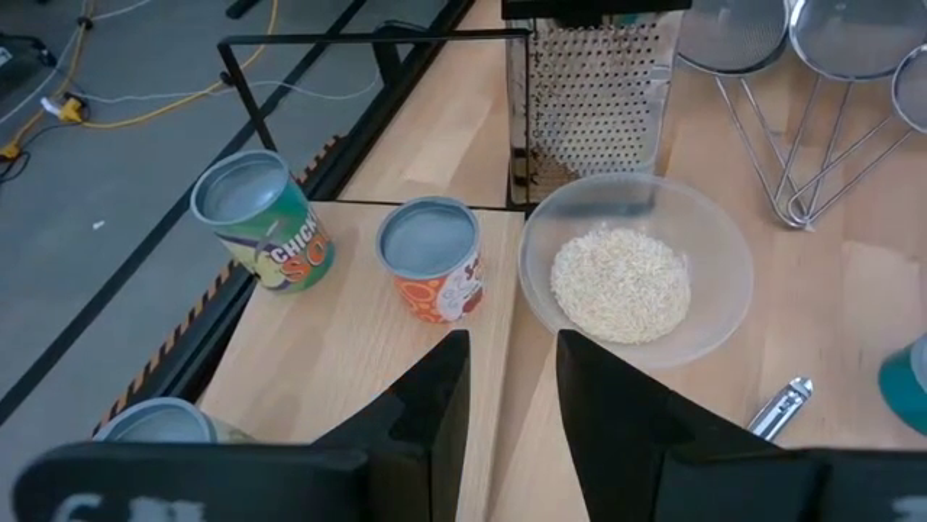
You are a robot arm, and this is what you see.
The longest side of the can seen at 249,202 is approximately 4.0 in.
Of the bowl seen at 645,203 and the box grater seen at 590,65, the shallower in depth is the box grater.
The breadth of the can seen at 249,202 is about 2.4 in.
The can seen at 249,202 and the bowl seen at 645,203 are 11.6 in apart.
The depth of the can seen at 249,202 is 12.1 in.
